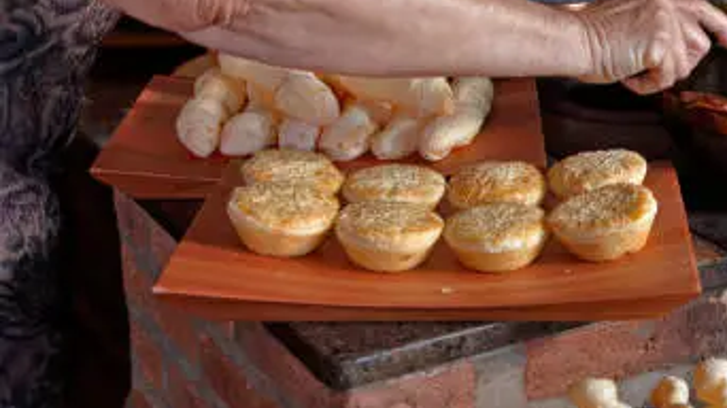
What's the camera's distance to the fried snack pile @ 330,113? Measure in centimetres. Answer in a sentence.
The depth of the fried snack pile @ 330,113 is 211.0cm.

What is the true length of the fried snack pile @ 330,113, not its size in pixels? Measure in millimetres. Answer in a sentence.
The length of the fried snack pile @ 330,113 is about 297mm.

